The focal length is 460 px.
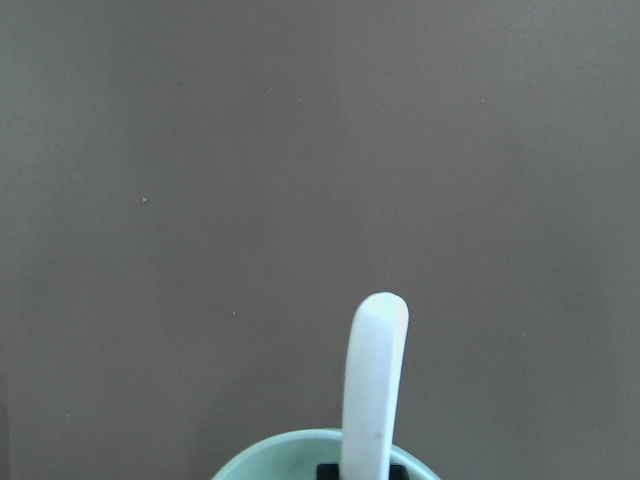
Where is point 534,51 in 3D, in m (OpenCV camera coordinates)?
(0.109, -0.096, 0.237)

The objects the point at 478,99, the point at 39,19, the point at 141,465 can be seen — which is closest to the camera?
the point at 478,99

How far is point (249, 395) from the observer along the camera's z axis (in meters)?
0.26

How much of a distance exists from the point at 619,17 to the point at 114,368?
33.8 cm

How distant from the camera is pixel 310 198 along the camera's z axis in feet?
0.86

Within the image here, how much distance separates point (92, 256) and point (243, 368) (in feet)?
0.42

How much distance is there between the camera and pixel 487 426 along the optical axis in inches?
8.67

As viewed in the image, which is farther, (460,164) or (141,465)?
(141,465)

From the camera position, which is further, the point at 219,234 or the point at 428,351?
the point at 219,234

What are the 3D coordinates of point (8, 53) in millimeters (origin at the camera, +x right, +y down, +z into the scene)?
(-237, -140, 348)

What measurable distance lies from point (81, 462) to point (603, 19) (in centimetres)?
38.3

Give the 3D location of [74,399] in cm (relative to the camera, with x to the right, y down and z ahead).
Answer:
(-15.5, 10.1, 29.0)

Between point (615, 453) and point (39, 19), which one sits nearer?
point (615, 453)

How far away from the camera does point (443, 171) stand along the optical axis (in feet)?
0.79

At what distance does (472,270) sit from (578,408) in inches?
3.04

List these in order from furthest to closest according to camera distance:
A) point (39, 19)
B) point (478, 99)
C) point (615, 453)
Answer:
point (39, 19), point (478, 99), point (615, 453)

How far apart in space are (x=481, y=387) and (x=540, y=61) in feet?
0.55

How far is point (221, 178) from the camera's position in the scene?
0.28m

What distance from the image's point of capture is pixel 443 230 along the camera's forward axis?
23.8cm

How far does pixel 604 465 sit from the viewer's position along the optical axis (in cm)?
20.4

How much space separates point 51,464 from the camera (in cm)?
28.8

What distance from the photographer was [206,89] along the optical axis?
0.29 meters

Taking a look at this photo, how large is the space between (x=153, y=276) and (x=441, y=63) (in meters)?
0.21
